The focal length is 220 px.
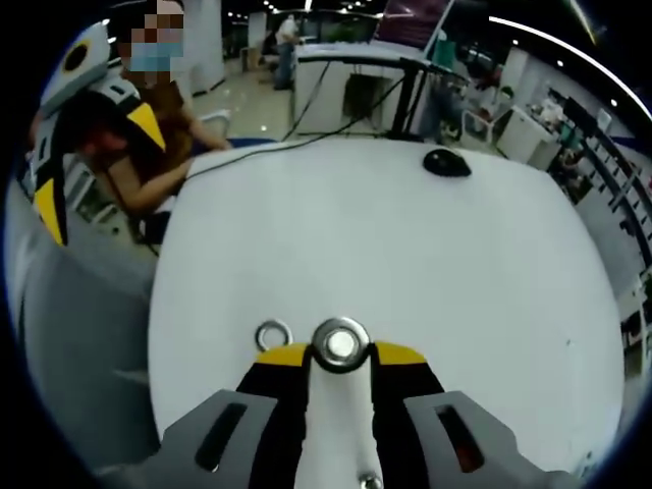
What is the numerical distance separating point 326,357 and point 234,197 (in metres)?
0.246

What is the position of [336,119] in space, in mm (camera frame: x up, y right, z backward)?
(1156, 35, -1694)

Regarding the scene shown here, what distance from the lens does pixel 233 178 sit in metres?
0.297

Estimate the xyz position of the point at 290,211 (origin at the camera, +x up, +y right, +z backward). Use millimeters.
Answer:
(47, -53, -266)

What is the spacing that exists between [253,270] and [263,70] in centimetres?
520.7

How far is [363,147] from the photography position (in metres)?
0.363

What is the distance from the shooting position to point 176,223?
0.246 m

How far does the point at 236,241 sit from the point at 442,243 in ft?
0.839

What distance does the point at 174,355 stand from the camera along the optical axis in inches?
6.19

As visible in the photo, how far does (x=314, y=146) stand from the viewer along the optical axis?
0.354 metres

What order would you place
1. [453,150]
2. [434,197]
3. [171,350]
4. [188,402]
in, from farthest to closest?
[453,150] → [434,197] → [171,350] → [188,402]

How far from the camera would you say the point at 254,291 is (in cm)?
20.6

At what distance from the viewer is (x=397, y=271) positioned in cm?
22.9

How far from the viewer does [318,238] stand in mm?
246

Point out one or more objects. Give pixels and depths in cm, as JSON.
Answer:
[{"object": "large steel washer", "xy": [341, 326], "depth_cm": 13.1}]

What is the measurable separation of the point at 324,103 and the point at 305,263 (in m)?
1.840

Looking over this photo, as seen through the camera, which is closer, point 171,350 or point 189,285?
point 171,350

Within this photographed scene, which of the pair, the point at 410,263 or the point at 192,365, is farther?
the point at 410,263
